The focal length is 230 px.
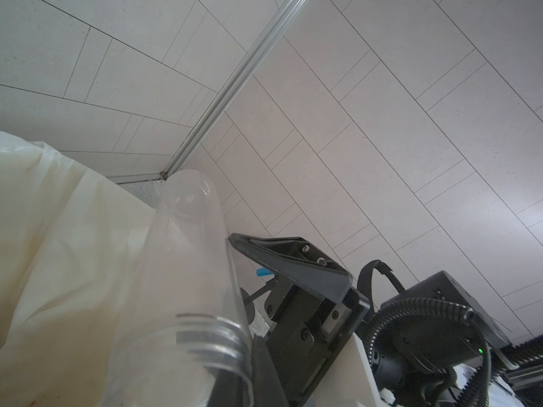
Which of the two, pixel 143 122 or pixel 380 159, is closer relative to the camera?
pixel 143 122

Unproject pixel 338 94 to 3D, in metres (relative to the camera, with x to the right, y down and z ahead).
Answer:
(0.173, -0.270, 0.641)

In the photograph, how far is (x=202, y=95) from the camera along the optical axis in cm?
65.0

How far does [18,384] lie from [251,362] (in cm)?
37.7

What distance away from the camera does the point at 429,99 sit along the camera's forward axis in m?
0.593

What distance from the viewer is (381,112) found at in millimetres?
623

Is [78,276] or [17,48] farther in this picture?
[17,48]

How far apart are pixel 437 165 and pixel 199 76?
630mm

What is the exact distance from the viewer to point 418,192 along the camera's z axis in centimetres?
63.1

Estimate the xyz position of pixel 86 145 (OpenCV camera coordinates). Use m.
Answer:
(-0.426, -0.125, 0.483)

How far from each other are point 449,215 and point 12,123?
0.933 metres

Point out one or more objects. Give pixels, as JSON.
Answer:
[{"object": "clear jar", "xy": [191, 254]}]

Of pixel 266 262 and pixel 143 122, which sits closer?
pixel 266 262

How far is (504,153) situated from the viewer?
57.4 centimetres

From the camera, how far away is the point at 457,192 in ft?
1.997

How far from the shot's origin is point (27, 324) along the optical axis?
8.93 inches

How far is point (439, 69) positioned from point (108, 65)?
701 mm

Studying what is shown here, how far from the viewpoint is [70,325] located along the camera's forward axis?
0.245 metres
